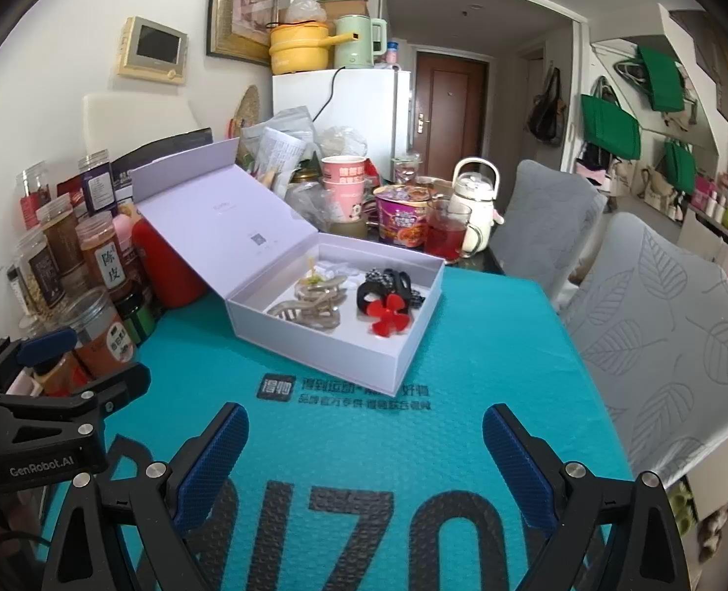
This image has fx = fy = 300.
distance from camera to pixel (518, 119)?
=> Relative to the camera, pixel (518, 119) sits at a depth of 241.5 centimetres.
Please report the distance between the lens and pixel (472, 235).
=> The camera is separated from pixel (472, 235) by 54.0 centimetres.
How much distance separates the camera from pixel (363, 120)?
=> From the lens, pixel (363, 120) is about 96.9 centimetres away.
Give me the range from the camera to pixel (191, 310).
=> In this image, the depth of pixel (191, 310) is roughly 41.9 centimetres.
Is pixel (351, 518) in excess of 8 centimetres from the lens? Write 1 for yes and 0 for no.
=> 1
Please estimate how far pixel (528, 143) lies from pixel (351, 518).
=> Straight-line distance, pixel (528, 143) to pixel (351, 518): 295.2 centimetres.
